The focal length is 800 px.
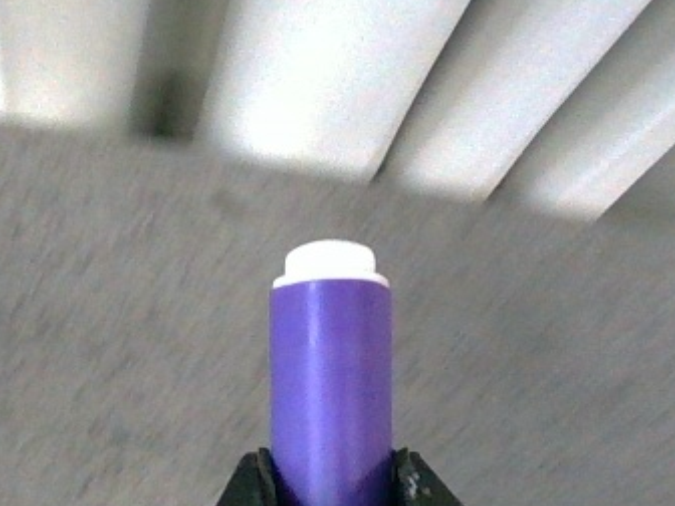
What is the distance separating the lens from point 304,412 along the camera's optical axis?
92mm

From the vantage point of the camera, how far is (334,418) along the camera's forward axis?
9.1 cm

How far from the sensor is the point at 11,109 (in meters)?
0.313

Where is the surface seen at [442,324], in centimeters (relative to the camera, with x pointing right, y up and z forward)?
(4.1, -2.9, 32.2)

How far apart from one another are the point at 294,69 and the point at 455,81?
63 mm

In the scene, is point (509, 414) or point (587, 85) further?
point (587, 85)

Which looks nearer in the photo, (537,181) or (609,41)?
(609,41)

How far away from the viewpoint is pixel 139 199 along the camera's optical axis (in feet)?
1.021

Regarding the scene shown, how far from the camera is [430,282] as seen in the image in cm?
33.2

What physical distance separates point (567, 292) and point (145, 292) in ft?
0.589

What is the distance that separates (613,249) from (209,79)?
195 mm

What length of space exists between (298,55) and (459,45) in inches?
2.36

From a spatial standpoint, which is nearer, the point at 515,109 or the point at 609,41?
the point at 609,41

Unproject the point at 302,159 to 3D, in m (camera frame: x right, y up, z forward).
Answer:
(-0.016, 0.039, 0.344)

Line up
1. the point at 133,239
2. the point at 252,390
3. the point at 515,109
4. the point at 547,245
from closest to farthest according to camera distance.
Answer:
1. the point at 252,390
2. the point at 133,239
3. the point at 515,109
4. the point at 547,245

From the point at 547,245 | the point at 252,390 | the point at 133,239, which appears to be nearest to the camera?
the point at 252,390

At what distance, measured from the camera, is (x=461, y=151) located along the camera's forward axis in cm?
34.8

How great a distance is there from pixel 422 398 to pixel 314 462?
215mm

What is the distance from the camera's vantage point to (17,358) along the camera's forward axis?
257 mm

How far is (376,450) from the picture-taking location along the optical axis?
9.2cm

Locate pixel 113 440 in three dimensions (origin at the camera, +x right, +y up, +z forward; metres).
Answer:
(-0.073, -0.061, 0.251)

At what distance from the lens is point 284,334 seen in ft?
0.319

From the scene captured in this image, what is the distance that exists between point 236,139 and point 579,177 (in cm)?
14.9
